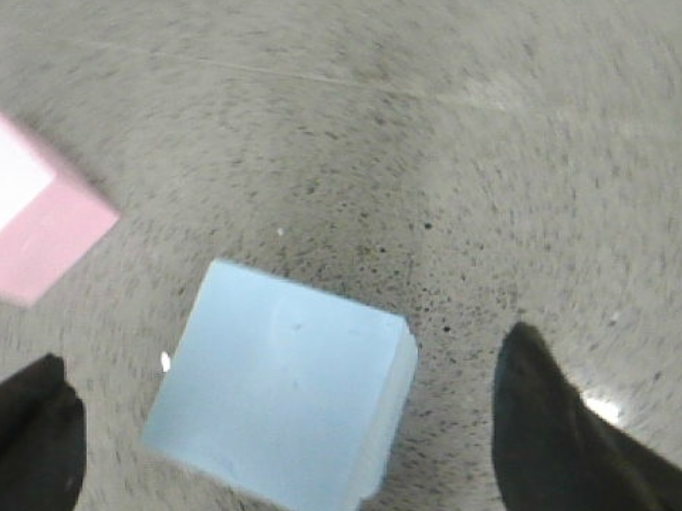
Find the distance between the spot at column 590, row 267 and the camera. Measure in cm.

30.2 centimetres

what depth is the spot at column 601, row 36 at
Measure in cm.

32.7 centimetres

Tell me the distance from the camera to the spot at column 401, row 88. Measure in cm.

33.5 centimetres

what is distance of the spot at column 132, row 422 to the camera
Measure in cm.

31.0 centimetres

